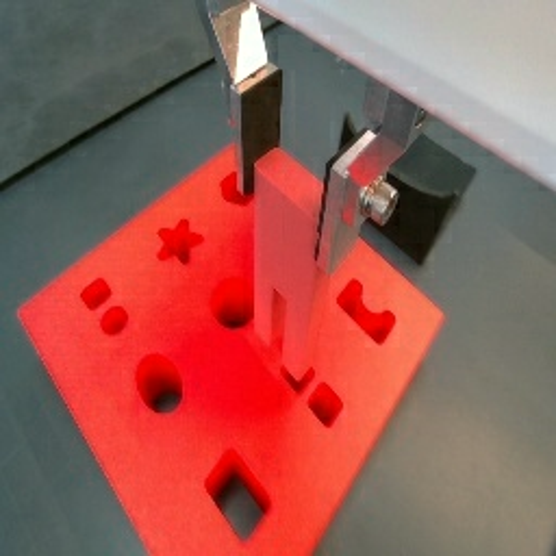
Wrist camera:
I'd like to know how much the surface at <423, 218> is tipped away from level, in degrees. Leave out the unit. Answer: 89
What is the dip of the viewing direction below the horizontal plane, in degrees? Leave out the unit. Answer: 53
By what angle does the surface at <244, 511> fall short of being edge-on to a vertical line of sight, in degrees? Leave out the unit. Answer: 87
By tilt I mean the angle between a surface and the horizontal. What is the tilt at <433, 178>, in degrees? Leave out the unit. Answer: 47
